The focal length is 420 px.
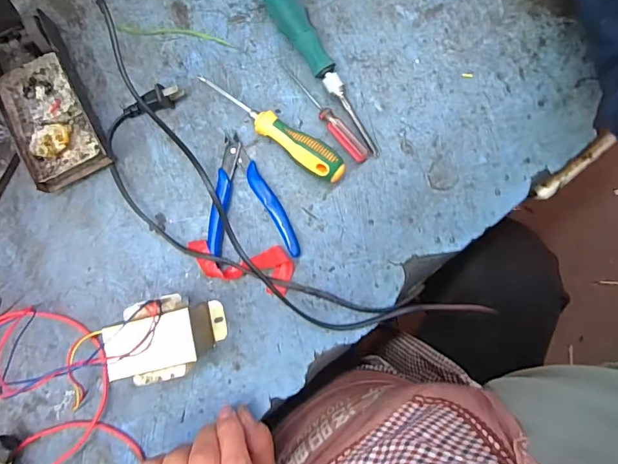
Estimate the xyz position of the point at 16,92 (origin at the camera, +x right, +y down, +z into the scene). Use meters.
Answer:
(-0.281, -0.134, 0.371)

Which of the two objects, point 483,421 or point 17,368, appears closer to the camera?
point 483,421

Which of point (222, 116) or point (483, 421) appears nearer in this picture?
point (483, 421)

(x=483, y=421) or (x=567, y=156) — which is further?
(x=567, y=156)

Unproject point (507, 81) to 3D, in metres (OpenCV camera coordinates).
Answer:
(0.177, -0.137, 0.382)

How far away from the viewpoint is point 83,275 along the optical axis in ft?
1.244

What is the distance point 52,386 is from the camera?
379 mm

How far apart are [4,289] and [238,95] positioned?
0.923ft

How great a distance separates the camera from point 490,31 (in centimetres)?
38.4

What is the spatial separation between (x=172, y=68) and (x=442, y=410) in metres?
0.362

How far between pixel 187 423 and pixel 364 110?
31.3 centimetres

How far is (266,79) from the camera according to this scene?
1.252 feet

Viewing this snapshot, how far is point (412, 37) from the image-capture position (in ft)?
1.252

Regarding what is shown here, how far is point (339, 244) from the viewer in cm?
37.8

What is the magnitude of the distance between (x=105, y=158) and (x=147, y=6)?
15.9 cm

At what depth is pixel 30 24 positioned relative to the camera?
13.51 inches

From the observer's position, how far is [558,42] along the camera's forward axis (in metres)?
0.383

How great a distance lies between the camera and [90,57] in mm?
384

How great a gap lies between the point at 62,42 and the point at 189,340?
31.9 cm

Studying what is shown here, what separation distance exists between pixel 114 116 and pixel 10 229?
145 mm

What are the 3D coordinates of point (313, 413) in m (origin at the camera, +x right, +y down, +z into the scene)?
(0.002, 0.173, 0.438)
